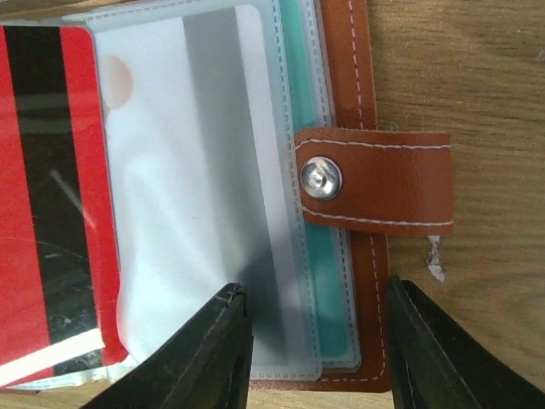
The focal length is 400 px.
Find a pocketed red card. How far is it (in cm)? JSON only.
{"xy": [55, 253], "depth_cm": 9.6}
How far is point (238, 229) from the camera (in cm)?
9.0
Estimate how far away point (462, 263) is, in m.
0.093
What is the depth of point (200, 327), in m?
0.069
